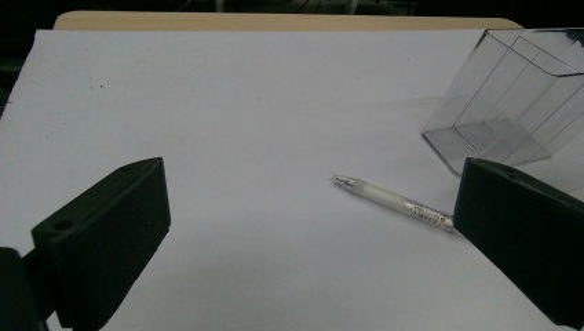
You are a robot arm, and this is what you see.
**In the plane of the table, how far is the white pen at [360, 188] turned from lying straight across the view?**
22 degrees

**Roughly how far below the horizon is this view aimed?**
48 degrees

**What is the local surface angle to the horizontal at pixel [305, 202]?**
0 degrees

